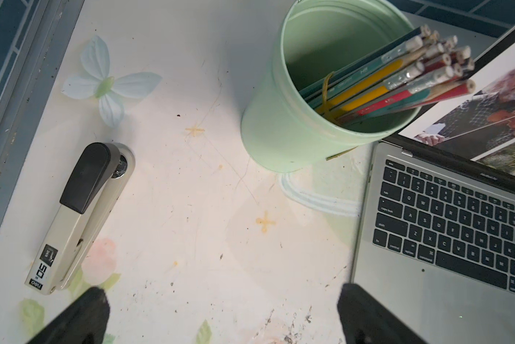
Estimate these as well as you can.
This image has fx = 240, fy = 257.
For the gripper to line up with the pencil cup at <341, 22>, what vertical move in the tool frame is needed (cm)? Leave out the unit. Positive means up. -> 8.5
Estimate the straight-line distance from the gripper tips to the laptop at <468, 256>. Give it in cm. Leave out the unit. -> 37.0
How far is the pencil cup at <341, 22> in front of your fingers, counting only the direction they point (cm)? Leave out the unit. -> 15.5
Does aligning the hand with the pencil cup at <341, 22> involve moving right? -> Yes
